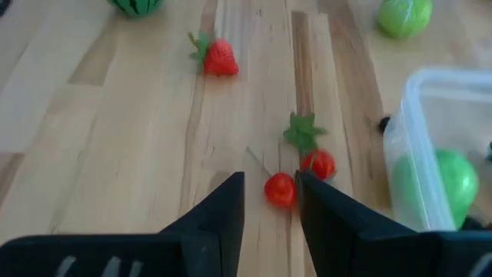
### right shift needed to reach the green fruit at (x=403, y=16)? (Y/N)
Y.

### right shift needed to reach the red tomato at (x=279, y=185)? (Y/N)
Y.

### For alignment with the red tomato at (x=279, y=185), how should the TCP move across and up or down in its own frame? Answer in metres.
0.012 metres right, 0.039 metres down.

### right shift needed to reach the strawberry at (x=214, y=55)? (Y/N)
N.

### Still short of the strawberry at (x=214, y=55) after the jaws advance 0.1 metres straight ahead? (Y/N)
Y.

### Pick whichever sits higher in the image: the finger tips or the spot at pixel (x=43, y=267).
The finger tips.

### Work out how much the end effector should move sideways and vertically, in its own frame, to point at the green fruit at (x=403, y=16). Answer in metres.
0.156 metres right, 0.087 metres up.

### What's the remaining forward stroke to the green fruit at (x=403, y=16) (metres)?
0.201 metres.

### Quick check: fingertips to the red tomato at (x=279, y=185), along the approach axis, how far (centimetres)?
6.3 centimetres.

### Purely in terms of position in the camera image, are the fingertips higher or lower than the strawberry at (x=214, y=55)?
Lower.

